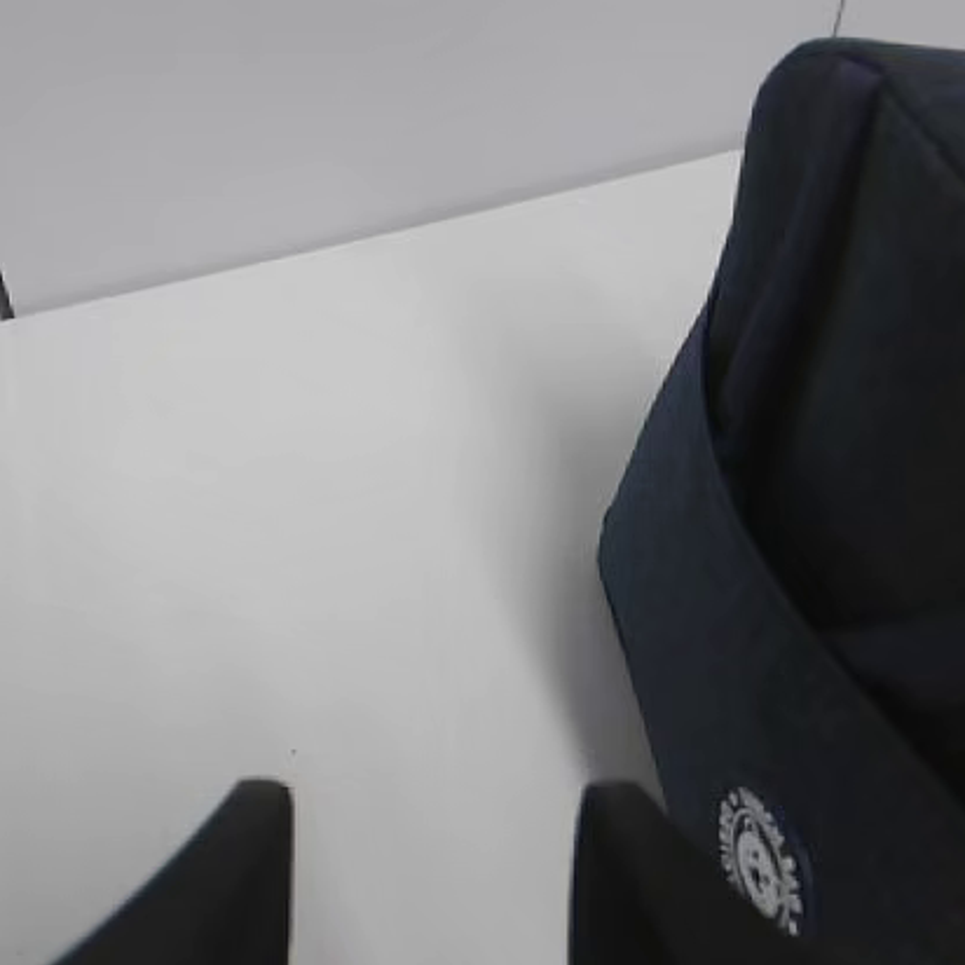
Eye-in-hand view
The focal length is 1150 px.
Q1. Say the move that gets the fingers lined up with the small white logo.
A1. 0.073m to the right and 0.083m down

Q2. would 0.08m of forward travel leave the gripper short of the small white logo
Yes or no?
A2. yes

